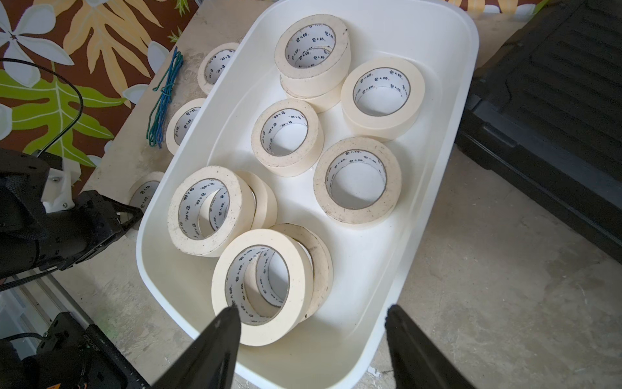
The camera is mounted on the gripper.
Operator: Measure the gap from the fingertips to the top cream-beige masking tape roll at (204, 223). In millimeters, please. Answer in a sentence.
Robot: The straight-line distance between the gripper tips and the top cream-beige masking tape roll at (204, 223) is 288 millimeters.
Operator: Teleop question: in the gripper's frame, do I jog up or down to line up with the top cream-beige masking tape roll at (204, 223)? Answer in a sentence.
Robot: In gripper coordinates, pointing straight at the top cream-beige masking tape roll at (204, 223) requires the gripper to move down.
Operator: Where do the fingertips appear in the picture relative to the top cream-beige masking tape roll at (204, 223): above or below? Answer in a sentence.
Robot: In the picture, the fingertips are below the top cream-beige masking tape roll at (204, 223).
